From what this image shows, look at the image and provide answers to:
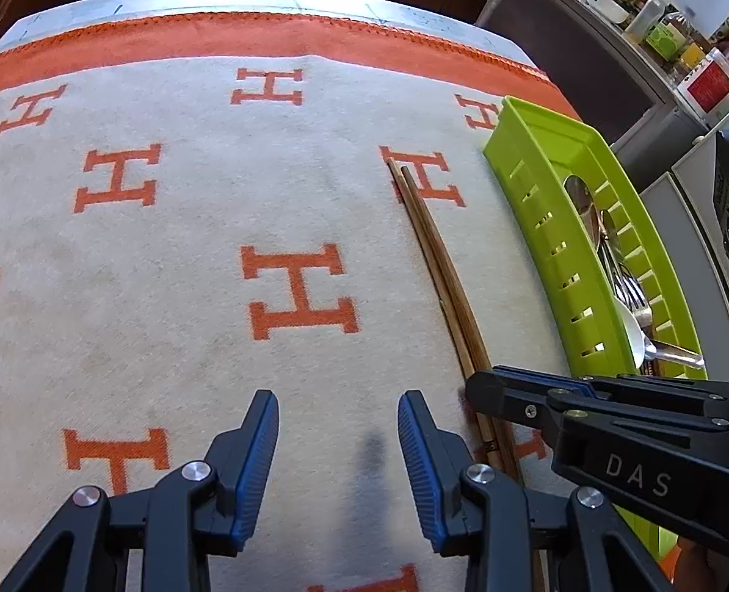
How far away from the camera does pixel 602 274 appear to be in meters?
0.167

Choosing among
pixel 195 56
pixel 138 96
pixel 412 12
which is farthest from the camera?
pixel 412 12

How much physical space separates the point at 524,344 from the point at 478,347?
36 millimetres

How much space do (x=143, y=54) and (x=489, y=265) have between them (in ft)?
0.929

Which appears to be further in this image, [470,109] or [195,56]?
[470,109]

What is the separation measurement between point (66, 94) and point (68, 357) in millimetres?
191

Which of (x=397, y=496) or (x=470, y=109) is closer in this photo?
(x=397, y=496)

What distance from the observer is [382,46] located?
0.280 meters

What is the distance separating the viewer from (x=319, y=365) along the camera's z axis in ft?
0.499

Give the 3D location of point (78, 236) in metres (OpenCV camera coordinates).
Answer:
(-0.134, -0.030, 0.139)

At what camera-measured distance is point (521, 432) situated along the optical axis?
0.168 meters

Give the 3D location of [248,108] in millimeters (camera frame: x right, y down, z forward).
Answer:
(-68, -115, 201)

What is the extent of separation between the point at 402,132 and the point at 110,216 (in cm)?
18.2

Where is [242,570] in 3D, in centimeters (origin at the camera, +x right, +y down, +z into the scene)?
(-4.4, 10.4, 10.8)

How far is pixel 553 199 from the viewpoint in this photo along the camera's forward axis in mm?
195

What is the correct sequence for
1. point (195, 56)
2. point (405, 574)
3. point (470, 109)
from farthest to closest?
1. point (470, 109)
2. point (195, 56)
3. point (405, 574)

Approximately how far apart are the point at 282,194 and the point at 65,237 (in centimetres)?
11.3

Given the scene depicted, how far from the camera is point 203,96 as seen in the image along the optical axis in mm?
196

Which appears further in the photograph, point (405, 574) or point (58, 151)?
point (58, 151)

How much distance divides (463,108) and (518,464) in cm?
25.7

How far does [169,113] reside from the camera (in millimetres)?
184

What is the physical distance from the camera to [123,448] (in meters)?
0.113

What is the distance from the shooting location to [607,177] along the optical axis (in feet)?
0.834
